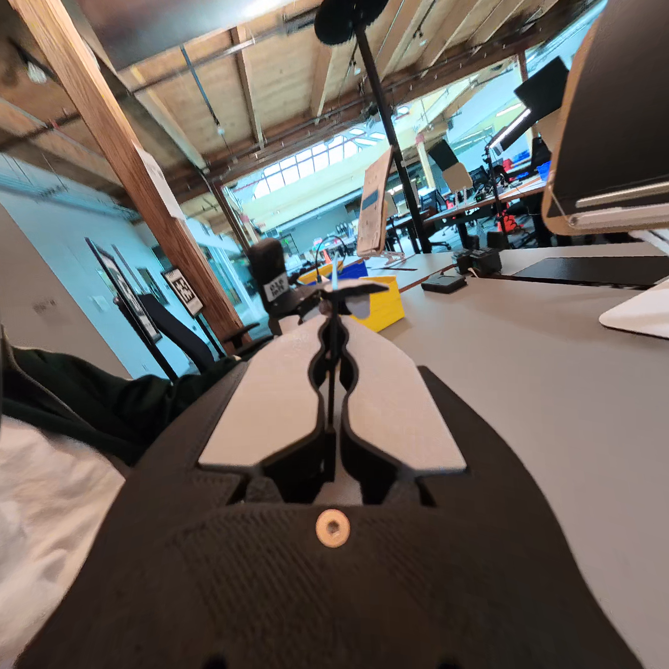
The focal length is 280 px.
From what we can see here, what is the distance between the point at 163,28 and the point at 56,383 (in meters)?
2.420

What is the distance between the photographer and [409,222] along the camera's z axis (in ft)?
13.918

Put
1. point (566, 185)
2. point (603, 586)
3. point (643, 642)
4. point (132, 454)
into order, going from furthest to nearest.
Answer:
point (132, 454) → point (566, 185) → point (603, 586) → point (643, 642)

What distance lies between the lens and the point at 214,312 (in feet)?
6.352

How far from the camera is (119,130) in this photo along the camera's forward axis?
1.605 m

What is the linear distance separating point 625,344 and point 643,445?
0.493 ft

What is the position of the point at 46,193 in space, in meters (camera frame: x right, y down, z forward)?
(-3.578, -1.749, 3.483)

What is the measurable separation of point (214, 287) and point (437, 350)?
175.9 centimetres

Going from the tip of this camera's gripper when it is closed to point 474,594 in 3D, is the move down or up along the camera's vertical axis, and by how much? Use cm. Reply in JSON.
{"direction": "down", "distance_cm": 4.7}

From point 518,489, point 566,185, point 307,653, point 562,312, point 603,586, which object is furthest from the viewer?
point 562,312

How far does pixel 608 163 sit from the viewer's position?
28.6cm

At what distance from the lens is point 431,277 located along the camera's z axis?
2.661 feet

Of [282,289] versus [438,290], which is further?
[438,290]

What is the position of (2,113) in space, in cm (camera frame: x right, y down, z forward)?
(-318.5, -212.3, 269.1)

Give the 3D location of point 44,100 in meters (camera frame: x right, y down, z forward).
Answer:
(-3.060, -2.464, 2.961)

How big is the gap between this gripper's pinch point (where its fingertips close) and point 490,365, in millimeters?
320

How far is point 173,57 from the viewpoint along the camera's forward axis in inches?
123.00

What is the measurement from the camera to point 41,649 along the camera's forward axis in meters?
0.040

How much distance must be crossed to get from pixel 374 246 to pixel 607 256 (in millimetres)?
899

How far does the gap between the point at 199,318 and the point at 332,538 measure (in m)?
1.889

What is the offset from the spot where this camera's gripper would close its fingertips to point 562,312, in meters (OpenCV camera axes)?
(0.342, -0.026, 0.274)

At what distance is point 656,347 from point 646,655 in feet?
0.925

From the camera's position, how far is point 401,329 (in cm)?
61.6

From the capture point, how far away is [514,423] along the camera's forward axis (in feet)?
0.923

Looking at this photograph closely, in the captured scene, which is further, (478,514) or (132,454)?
(132,454)

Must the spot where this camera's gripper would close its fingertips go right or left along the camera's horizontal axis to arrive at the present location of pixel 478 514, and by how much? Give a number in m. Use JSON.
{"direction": "right", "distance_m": 0.029}

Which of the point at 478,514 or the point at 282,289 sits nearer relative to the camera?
the point at 478,514
